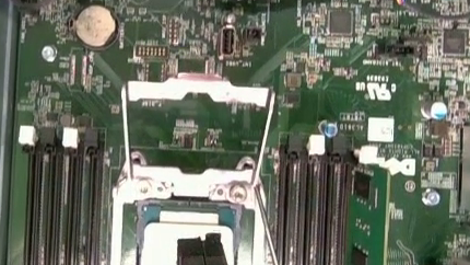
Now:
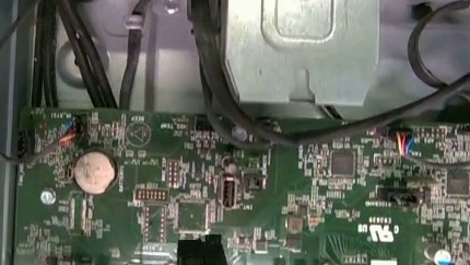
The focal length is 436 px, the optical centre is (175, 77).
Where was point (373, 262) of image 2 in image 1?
[370, 119]
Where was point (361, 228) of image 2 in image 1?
[358, 86]
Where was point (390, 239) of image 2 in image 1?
[388, 97]
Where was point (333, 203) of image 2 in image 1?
[331, 60]
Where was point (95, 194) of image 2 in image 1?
[96, 48]
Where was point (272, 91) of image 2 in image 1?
out of view
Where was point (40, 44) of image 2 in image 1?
out of view
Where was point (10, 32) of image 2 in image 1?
out of view
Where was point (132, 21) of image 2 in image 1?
out of view
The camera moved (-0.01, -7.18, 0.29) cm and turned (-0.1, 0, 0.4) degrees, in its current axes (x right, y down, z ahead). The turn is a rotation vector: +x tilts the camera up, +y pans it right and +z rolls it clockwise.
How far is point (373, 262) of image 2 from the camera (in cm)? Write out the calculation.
Match in image 1: (370, 119)
Lens distortion: small
Without the rotation = (370, 119) rotated by (0.1, 0, -0.4) degrees = (370, 117)
Parallax in y = 117 - 262 = -145 px
Pixels from centre = 117 - 77 = 40 px
Depth = (focal length × move down - pixels from centre × move ahead) / parallax = (436 × (-7.18) - 40 × 0.29) / (-145) = (-3130.48 - 11.6) / (-145) = -3142.08 / (-145) = 21.7 cm
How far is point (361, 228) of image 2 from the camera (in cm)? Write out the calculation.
Match in image 1: (358, 86)
Lens distortion: small
Without the rotation = (358, 86) rotated by (0.1, 0, -0.4) degrees = (358, 84)
Parallax in y = 84 - 228 = -144 px
Pixels from centre = 84 - 77 = 7 px
Depth = (focal length × move down - pixels from centre × move ahead) / parallax = (436 × (-7.18) - 7 × 0.29) / (-144) = (-3130.48 - 2.03) / (-144) = -3132.51 / (-144) = 21.8 cm
